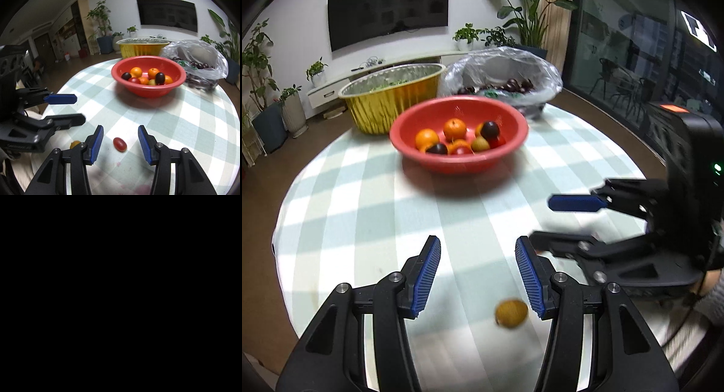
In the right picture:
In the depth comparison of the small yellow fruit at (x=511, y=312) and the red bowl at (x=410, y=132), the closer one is the small yellow fruit.
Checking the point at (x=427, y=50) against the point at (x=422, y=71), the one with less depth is the point at (x=422, y=71).
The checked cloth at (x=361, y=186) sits 231mm from the camera.
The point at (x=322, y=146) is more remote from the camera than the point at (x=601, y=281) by 1037mm.
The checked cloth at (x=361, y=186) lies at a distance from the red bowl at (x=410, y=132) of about 114mm.
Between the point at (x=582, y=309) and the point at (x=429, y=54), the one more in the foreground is the point at (x=582, y=309).
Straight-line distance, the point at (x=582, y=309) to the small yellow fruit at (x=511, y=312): 90mm.
